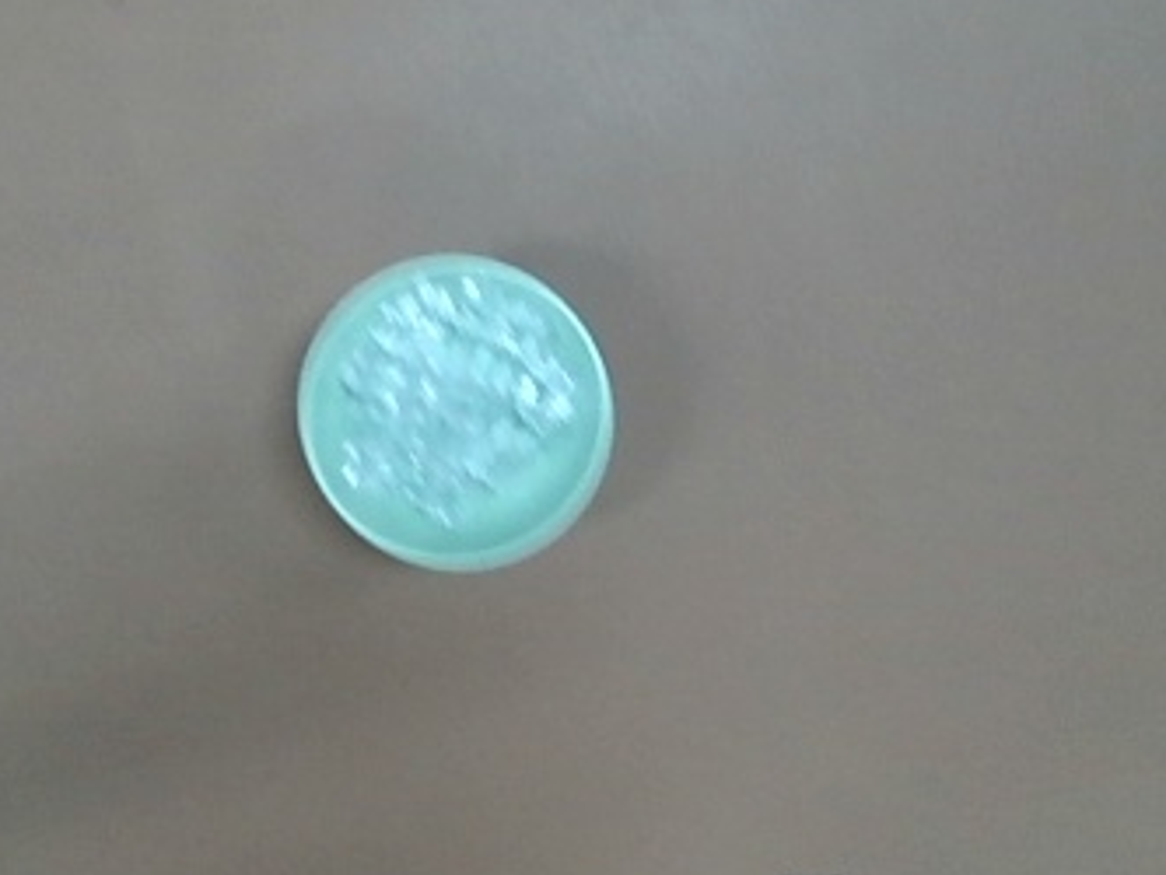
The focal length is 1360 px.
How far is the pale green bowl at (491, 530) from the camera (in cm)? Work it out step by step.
Actual size ~ 13.5 cm
Edges: (299, 413), (611, 413)
Size in the image = 611 - 299 = 312 px
Distance from the camera = focal length * actual size / size in the image = 1360 * 13.5 / 312 = 58.8 cm
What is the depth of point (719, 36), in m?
0.61
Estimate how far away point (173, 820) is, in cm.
66.9
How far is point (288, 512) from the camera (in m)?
0.65
